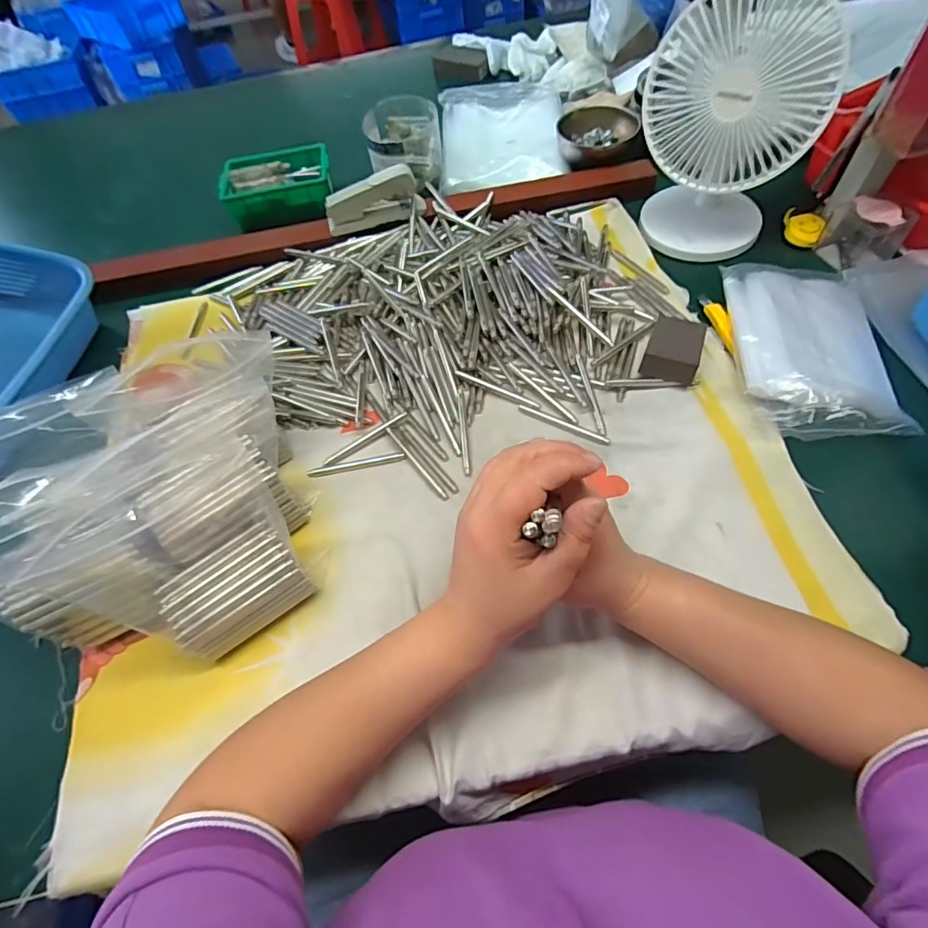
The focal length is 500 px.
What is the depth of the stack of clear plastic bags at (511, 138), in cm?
74.8
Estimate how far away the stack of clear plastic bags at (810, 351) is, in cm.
48.1
